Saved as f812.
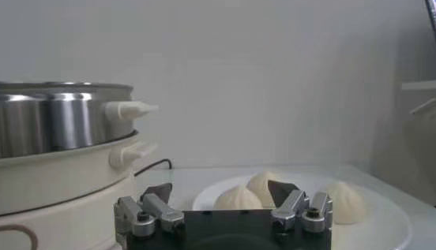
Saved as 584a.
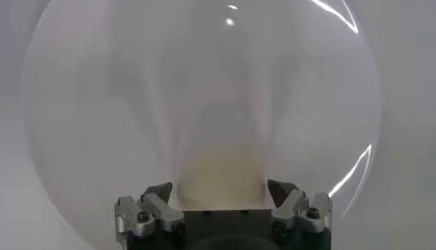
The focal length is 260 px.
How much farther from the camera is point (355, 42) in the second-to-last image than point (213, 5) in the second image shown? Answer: 48.1 centimetres.
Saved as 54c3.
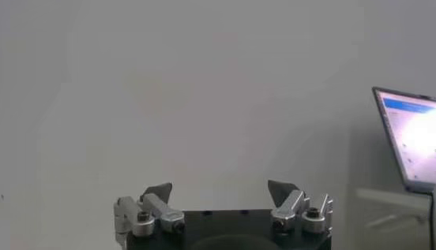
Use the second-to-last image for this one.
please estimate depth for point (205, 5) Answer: 24.7 centimetres.
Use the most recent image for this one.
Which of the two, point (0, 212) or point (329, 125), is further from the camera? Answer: Point (329, 125).
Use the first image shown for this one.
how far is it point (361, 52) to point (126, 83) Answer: 66.5 centimetres.
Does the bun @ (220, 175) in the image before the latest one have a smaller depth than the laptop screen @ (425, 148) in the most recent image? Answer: Yes.
